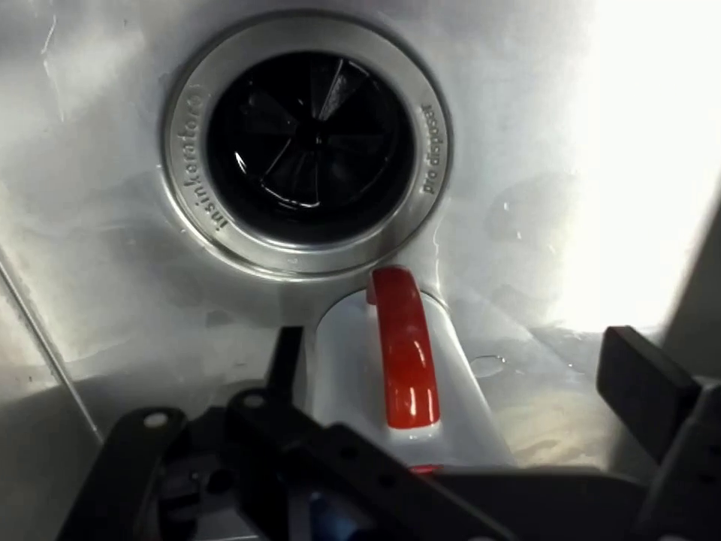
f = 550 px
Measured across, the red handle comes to 1.6 centimeters.
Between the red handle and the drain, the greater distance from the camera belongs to the drain.
